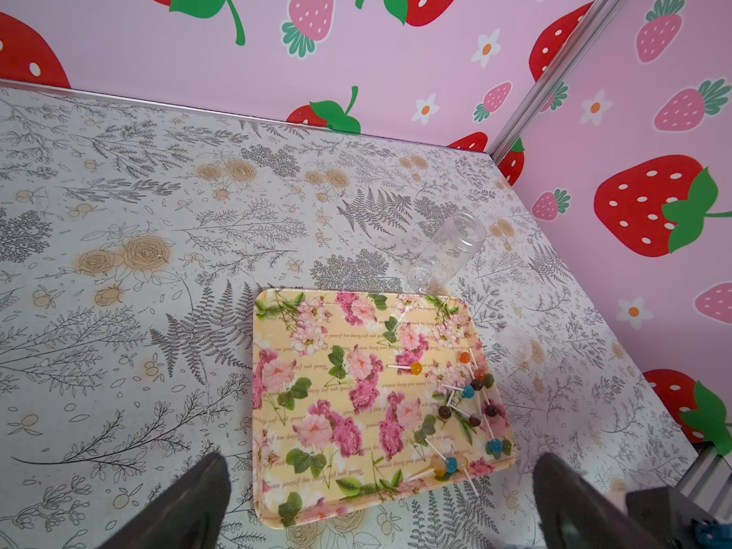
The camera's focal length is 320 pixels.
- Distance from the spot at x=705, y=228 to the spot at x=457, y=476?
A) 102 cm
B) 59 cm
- B
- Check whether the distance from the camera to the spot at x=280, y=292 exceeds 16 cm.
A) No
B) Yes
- B
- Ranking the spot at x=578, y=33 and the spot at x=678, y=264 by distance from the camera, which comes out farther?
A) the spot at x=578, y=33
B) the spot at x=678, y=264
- A
